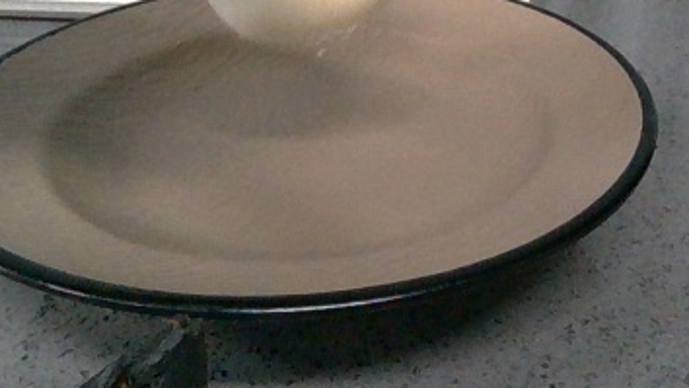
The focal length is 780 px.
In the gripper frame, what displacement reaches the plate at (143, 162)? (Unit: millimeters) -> left: 111, down: 62 and forward: 154
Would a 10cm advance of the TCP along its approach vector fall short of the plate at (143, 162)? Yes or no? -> Yes
